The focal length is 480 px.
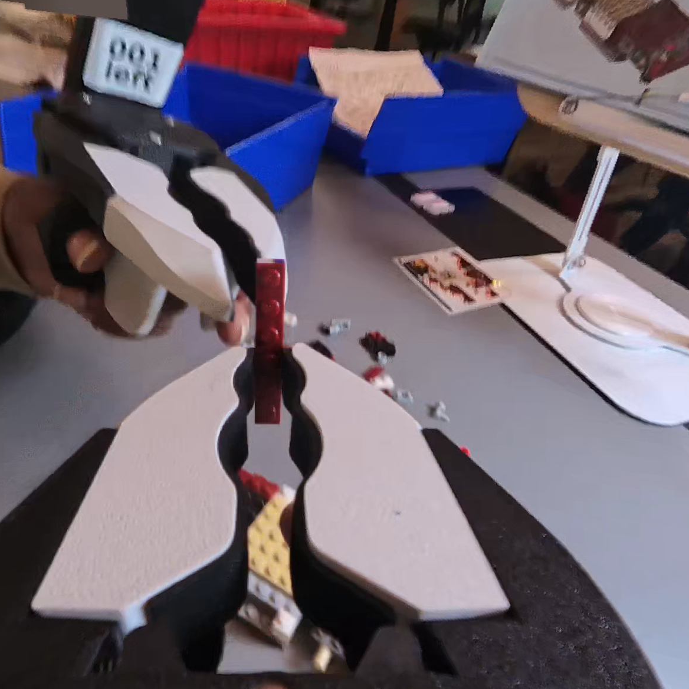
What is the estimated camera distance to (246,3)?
3.117 feet

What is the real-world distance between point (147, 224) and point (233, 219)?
0.04 m

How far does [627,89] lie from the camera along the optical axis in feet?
1.24

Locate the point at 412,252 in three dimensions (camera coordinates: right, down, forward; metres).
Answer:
(0.064, -0.095, 0.530)

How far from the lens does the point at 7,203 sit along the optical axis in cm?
23.4

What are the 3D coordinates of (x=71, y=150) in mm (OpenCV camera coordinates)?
(-99, -69, 162)

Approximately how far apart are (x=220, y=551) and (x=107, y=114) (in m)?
0.20

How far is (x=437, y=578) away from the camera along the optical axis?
0.221 feet

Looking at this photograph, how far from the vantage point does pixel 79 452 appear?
81mm

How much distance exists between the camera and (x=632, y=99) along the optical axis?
0.38 metres

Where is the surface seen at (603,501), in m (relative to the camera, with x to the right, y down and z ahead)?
(0.154, 0.098, 0.316)

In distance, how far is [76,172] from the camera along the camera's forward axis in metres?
0.15

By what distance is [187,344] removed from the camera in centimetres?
34.8

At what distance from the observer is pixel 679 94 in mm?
358
